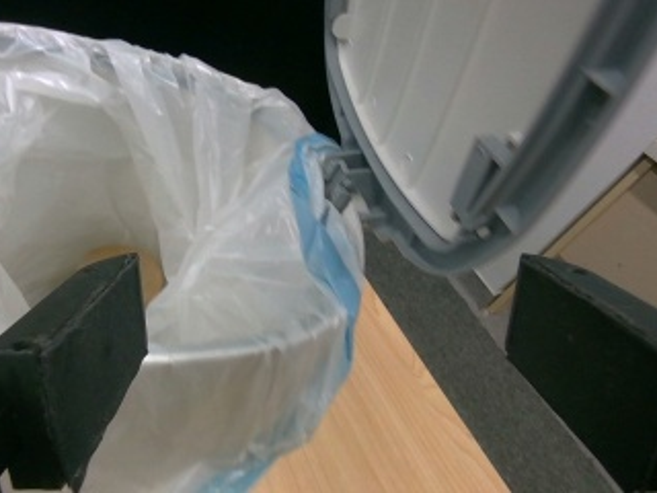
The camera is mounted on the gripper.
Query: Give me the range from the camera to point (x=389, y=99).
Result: about 0.203 meters
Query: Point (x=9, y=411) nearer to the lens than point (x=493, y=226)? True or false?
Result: true
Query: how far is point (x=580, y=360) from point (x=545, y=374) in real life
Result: about 0.010 meters
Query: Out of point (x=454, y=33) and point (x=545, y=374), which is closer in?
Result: point (x=545, y=374)
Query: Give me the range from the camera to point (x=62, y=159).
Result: about 0.228 meters
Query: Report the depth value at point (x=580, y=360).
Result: about 0.081 meters
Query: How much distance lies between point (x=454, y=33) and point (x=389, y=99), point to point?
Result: about 0.051 meters
